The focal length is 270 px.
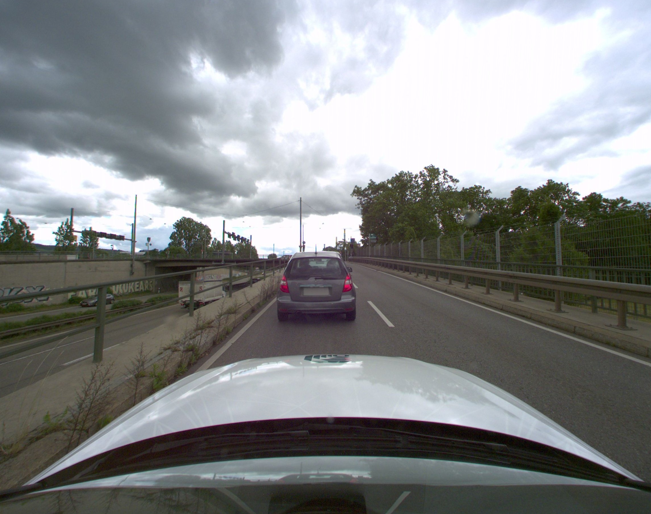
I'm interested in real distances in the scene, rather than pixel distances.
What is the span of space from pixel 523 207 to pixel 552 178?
11552 millimetres

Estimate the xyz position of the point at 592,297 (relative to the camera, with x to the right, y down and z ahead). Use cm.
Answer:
(591, 87, 613)

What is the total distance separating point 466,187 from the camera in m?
58.7

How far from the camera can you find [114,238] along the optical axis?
2724 inches

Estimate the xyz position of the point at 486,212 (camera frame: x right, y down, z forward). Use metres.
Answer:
(33.39, -9.04, 56.80)

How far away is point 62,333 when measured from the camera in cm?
1918

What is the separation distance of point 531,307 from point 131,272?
58.4 metres

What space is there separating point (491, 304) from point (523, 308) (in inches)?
46.0

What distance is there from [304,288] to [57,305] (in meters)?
45.1

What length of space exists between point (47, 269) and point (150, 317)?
2096 cm

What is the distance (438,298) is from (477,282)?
9.36 ft

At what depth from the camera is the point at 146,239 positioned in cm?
5333

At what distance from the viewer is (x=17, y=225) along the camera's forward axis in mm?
42317

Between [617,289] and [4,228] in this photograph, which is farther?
[4,228]

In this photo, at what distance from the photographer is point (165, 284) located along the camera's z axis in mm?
60594

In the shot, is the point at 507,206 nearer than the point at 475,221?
No

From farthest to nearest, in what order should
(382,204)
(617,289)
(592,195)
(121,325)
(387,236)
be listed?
(592,195) → (387,236) → (382,204) → (121,325) → (617,289)

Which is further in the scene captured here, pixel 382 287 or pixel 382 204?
pixel 382 204

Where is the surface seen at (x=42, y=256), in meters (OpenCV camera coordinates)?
(-41.32, -0.06, 39.96)

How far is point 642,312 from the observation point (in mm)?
5273

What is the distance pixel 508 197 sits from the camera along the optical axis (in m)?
54.0

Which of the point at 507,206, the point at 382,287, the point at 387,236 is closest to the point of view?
the point at 382,287

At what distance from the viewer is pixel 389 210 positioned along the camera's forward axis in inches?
1471
